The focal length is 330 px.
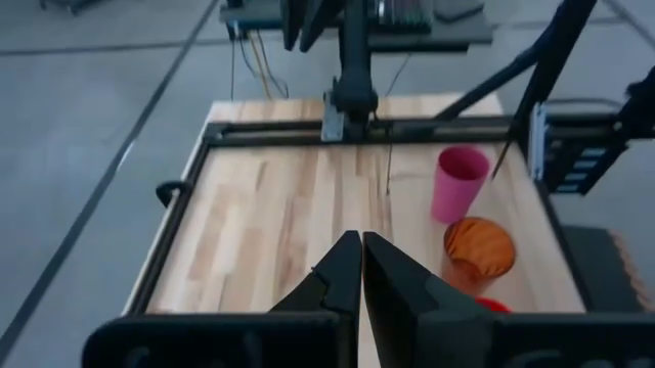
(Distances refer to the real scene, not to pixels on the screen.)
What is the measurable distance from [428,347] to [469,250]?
0.439m

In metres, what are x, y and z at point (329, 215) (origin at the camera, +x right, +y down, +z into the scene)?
(-0.003, 0.057, 0.670)

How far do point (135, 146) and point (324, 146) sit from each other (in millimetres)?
1802

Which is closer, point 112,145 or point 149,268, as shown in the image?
point 149,268

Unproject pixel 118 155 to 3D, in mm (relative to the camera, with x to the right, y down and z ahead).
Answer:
(-1328, -196, 2055)

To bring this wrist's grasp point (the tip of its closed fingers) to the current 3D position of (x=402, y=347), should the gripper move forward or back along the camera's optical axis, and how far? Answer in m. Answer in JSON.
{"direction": "back", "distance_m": 0.046}

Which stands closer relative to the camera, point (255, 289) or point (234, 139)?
point (255, 289)

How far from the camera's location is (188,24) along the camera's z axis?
3.191m

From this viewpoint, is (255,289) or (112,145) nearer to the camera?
(255,289)

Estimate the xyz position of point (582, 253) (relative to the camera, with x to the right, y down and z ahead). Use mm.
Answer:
(520, 136, 675)

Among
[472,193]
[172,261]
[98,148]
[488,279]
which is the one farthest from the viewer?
[98,148]

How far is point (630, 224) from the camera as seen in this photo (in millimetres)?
1421

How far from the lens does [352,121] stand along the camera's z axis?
75.1 centimetres

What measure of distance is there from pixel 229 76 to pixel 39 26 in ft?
8.417

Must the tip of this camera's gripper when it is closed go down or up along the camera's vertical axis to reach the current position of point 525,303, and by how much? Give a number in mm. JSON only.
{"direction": "down", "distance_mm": 162}

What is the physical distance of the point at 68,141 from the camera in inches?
85.77

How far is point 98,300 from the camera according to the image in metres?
1.469

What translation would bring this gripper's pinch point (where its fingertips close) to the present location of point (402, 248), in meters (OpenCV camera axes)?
(0.114, 0.087, 0.459)

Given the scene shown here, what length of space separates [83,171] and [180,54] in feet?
4.414

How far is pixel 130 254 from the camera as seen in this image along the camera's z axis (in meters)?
1.605

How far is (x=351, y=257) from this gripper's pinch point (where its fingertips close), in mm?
26

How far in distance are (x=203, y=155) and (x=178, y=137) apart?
4.983 ft

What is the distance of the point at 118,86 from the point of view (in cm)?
256.7

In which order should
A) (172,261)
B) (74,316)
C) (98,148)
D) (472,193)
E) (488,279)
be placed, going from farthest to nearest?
1. (98,148)
2. (74,316)
3. (172,261)
4. (472,193)
5. (488,279)

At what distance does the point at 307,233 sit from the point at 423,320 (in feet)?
1.967

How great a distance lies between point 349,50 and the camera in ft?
2.129

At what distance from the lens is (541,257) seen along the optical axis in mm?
564
